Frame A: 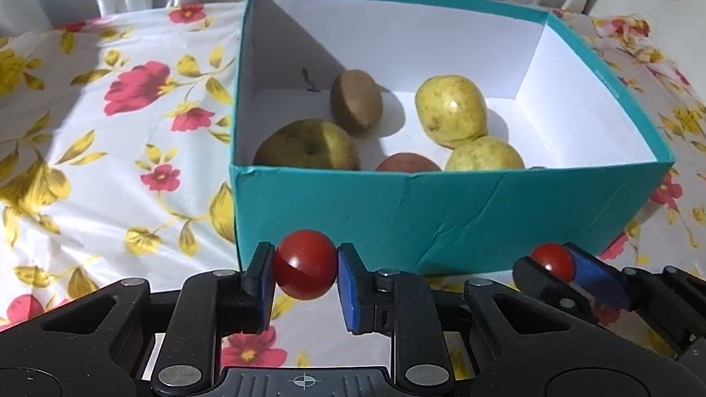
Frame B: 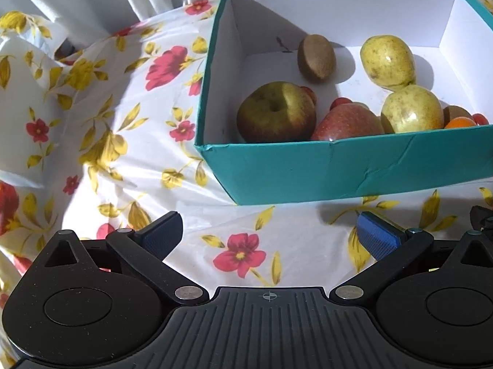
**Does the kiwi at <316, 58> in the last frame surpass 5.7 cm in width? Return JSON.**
{"estimate": false}

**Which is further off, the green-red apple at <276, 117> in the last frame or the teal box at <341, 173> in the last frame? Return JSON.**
{"estimate": "green-red apple"}

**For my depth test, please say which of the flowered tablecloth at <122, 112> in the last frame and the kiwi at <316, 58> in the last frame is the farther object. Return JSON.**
{"estimate": "flowered tablecloth"}

